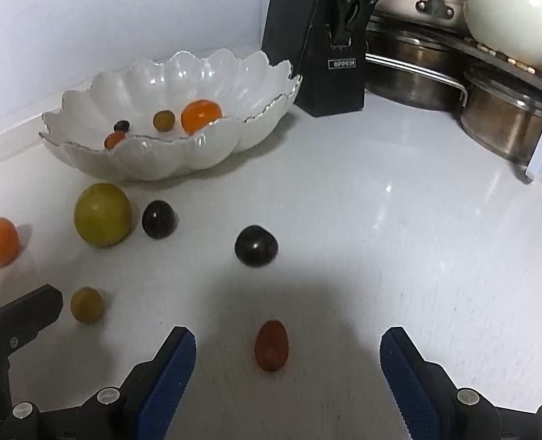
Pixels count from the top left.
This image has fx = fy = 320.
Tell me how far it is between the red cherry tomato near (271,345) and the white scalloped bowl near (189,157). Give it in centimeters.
16 centimeters.
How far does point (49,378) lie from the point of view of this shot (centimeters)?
15 centimeters.
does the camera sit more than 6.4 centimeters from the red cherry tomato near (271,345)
Yes.
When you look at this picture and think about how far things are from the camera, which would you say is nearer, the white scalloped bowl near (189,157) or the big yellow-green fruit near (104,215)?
The big yellow-green fruit.
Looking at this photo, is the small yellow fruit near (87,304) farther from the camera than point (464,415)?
Yes.
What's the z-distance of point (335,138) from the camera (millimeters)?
352 millimeters.
